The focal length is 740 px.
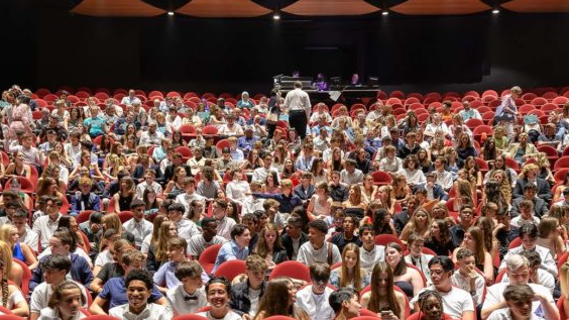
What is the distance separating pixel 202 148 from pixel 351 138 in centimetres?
282

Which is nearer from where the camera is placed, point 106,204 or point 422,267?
point 422,267

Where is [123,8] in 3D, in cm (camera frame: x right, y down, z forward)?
(-414, -388, 1935)

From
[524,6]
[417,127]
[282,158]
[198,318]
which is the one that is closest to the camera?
[198,318]

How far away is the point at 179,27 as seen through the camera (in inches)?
789

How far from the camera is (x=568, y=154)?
11647 millimetres

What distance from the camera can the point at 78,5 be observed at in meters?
19.1

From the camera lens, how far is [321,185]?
8.70m

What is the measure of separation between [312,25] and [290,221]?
1363 cm

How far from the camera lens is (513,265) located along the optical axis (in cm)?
516

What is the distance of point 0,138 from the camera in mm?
11834

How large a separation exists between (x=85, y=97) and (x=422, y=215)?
1186 cm

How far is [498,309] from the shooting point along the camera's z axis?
4.89m

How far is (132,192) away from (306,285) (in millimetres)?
3779

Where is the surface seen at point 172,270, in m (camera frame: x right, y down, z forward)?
(-0.93, 0.91, 6.10)

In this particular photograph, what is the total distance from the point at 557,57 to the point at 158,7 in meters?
10.2

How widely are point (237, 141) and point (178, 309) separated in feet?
24.9

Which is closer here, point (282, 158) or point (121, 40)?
point (282, 158)

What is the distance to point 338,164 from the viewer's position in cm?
1031

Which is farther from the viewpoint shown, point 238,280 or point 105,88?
point 105,88

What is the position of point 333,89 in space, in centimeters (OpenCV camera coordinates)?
(118, -169, 1810)

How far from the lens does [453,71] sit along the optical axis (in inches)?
780

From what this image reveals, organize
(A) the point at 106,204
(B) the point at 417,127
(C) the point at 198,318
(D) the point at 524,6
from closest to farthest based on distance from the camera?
(C) the point at 198,318 < (A) the point at 106,204 < (B) the point at 417,127 < (D) the point at 524,6
